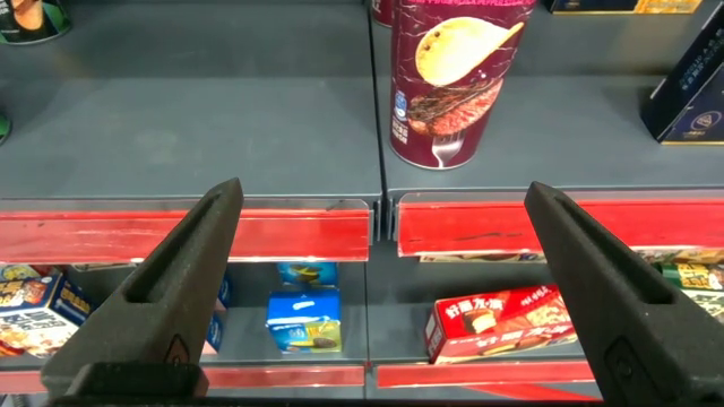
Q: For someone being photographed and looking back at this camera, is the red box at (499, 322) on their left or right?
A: left
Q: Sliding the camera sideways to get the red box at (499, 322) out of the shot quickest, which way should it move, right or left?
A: left
